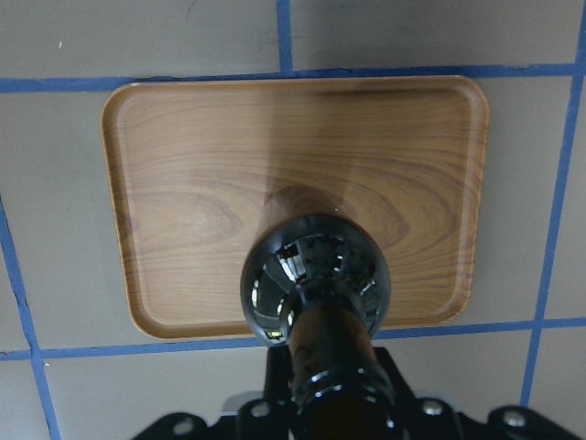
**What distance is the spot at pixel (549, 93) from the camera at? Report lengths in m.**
About 0.355m.

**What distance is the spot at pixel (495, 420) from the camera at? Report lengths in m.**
About 0.106m.

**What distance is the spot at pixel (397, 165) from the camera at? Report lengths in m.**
About 0.362m.

